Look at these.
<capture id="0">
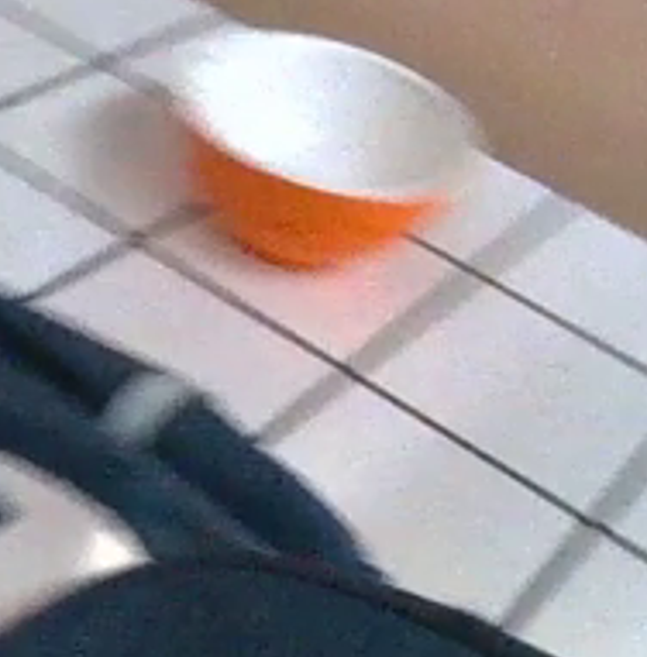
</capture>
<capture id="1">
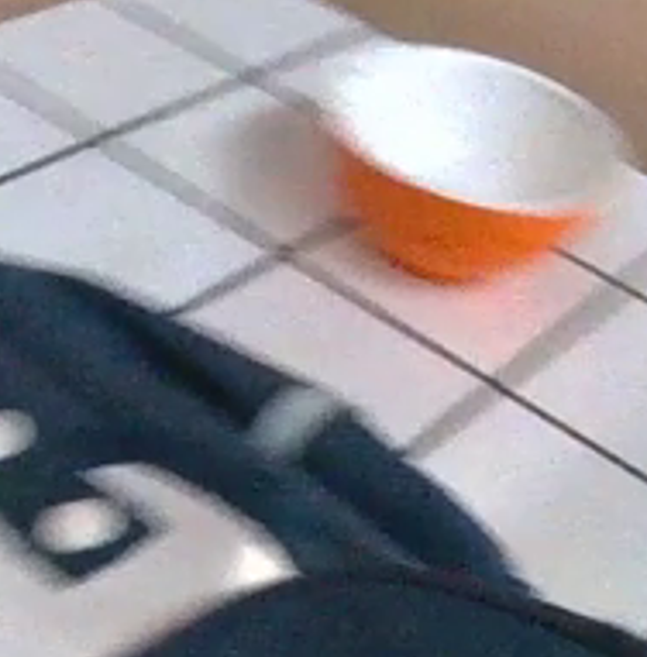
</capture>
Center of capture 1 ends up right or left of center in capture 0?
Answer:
Left.
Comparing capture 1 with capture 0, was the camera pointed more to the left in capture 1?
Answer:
Yes.
